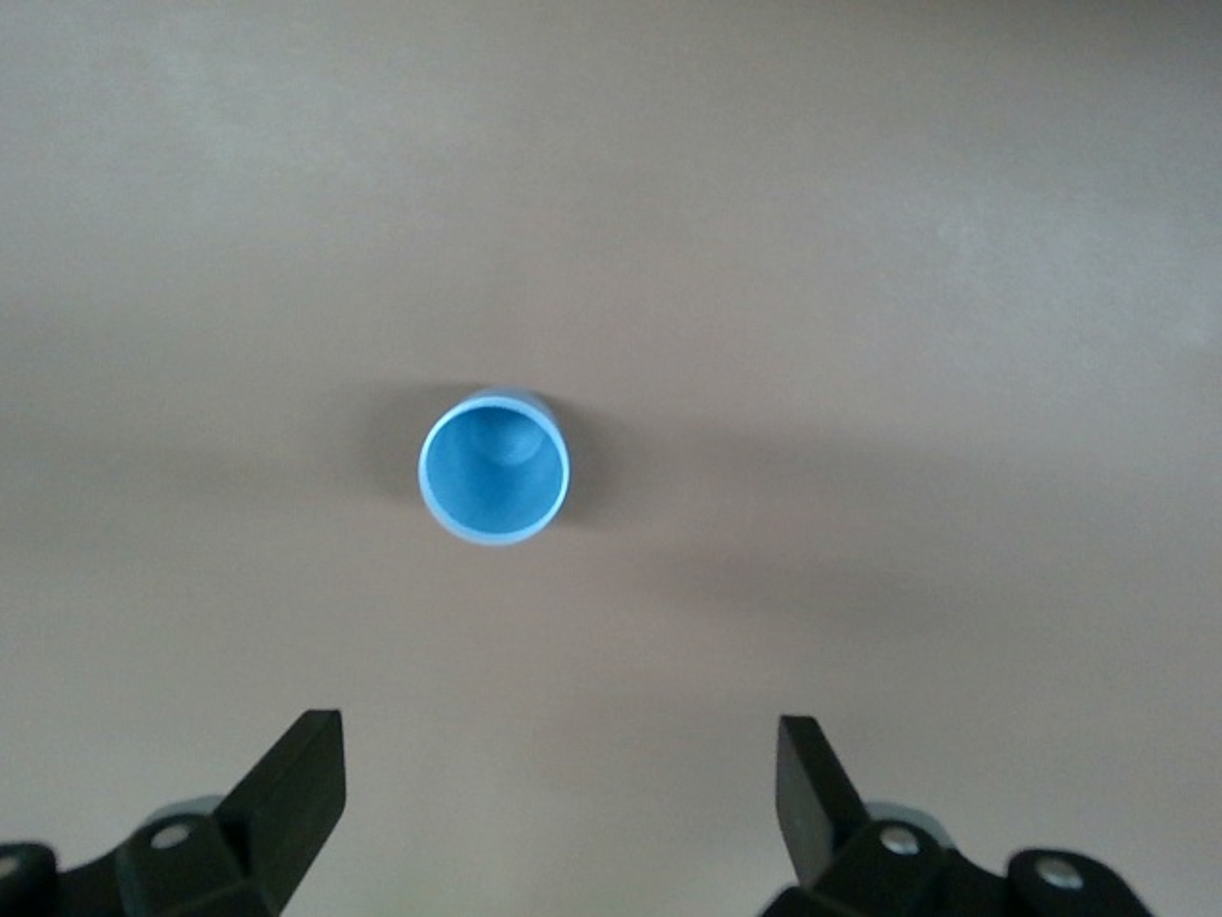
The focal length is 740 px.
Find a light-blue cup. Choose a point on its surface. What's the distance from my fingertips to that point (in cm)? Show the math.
Where the fingertips would meet: pixel (567, 730), depth ≈ 16.4 cm
Light-blue cup: pixel (493, 457), depth ≈ 49.2 cm
Ahead = object depth − fingertip depth = 49.2 − 16.4 = 32.8 cm
Right of the fingertips ≈ -7.0 cm
Down from the fingertips ≈ -6.2 cm
Distance = √(ahead² + right² + down²) = √(32.8² + (-7.0)² + (-6.2)²) = 34.1 cm
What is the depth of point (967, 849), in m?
0.60
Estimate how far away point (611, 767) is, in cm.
56.0
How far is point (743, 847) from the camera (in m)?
0.59
